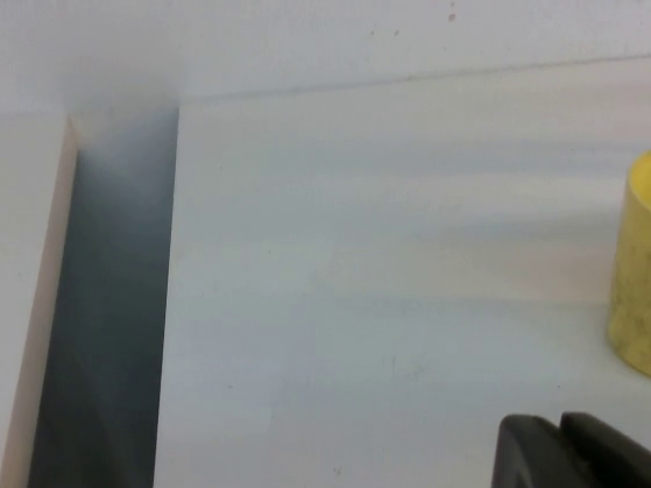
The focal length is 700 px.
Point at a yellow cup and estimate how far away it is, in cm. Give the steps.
Location: (629, 329)
Opposite edges: (629, 172), (629, 363)
Size in the image = 363 - 172 = 191 px
Physical size: about 8.9 cm
Distance from the camera = focal length * physical size / size in the image = 700 * 8.9 / 191 = 32.6 cm
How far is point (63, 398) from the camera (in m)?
0.74
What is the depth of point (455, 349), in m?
0.35
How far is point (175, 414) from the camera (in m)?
0.34
